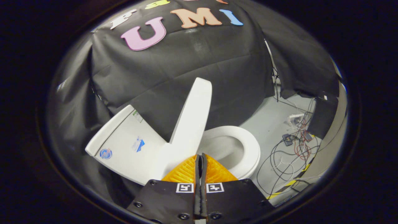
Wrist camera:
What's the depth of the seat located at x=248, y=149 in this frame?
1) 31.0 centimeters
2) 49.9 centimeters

1

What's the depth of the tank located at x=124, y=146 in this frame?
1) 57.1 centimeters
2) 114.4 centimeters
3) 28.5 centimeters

3

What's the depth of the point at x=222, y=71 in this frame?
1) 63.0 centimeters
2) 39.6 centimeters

1

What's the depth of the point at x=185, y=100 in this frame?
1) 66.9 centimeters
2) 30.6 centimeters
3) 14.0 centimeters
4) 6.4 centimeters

1

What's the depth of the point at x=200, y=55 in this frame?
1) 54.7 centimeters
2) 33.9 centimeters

1

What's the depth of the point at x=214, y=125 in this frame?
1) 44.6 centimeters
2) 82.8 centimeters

2

